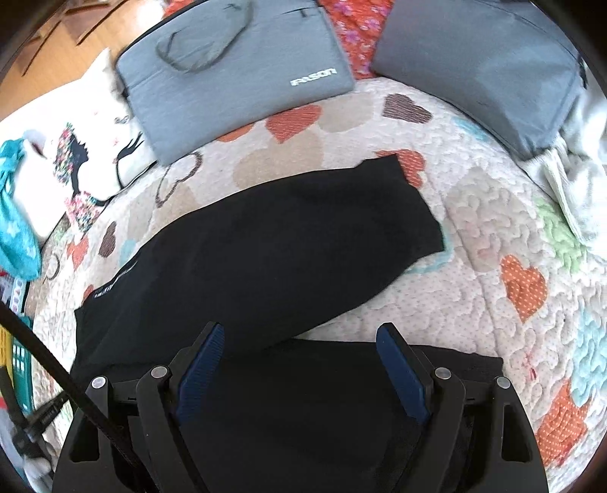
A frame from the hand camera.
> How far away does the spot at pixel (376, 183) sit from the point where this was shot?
Its depth is about 19.4 cm.
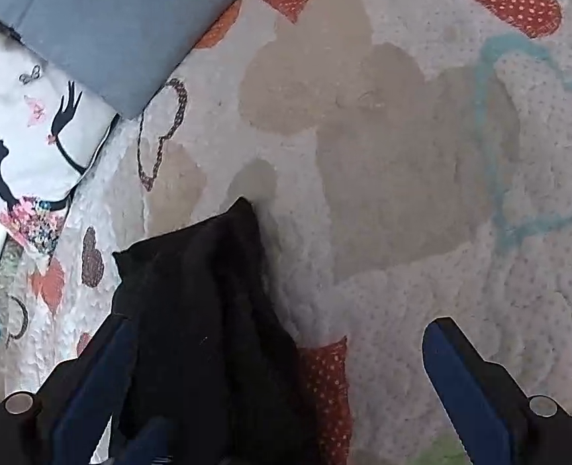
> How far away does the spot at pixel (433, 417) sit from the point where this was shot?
Its depth is about 15.3 cm.
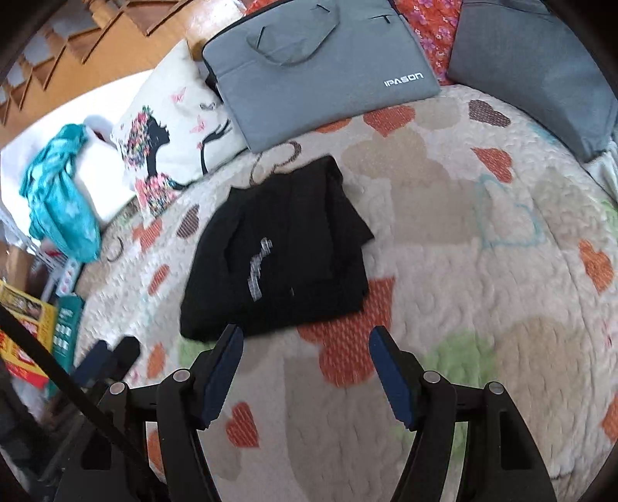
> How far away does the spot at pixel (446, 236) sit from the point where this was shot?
Its depth is about 18.6 cm.
